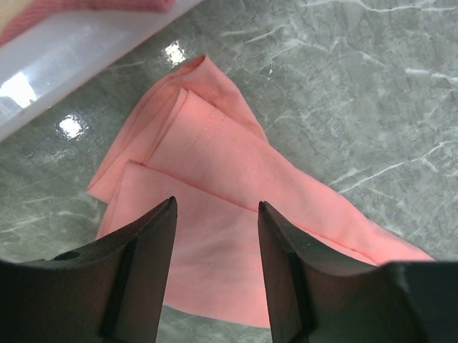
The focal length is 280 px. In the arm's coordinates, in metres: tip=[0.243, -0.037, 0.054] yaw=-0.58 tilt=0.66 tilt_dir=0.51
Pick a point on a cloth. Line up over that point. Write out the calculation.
Cloth: at (191, 143)
Going straight down, the gripper lands at: (201, 185)
Offset right in the image ≈ -0.007 m
Offset up in the image ≈ 0.029 m
Image right, in the arm's axes = (cos(yaw), sin(yaw)) = (cos(-0.58), sin(-0.58)) = (0.836, -0.548)
Image up, in the arm's axes = (-sin(yaw), cos(yaw)) = (0.548, 0.836)
Move = offset right · image right + offset up · image up = -0.007 · (0.836, -0.548) + 0.029 · (0.548, 0.836) = (0.010, 0.028) m
New position = tip + move = (0.243, -0.037) + (0.010, 0.028) = (0.253, -0.009) m
Distance to move = √(0.010² + 0.028²) = 0.030 m
Already lined up (within 0.02 m)? 0.030 ≥ 0.02, so no
